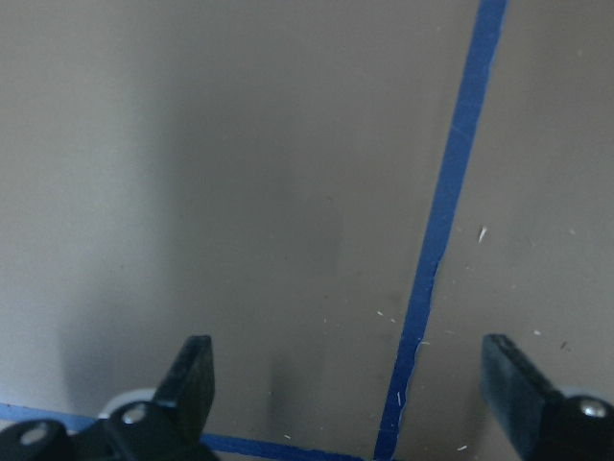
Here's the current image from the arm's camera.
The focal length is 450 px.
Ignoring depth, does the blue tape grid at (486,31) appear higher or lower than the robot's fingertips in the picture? higher
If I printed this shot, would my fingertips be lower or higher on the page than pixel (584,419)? higher
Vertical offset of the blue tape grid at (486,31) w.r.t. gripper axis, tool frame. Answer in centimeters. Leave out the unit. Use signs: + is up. 10.7
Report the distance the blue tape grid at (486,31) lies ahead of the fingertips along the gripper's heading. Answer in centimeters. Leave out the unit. 2.4
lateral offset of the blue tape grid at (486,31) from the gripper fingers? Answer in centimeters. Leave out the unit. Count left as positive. -4.9
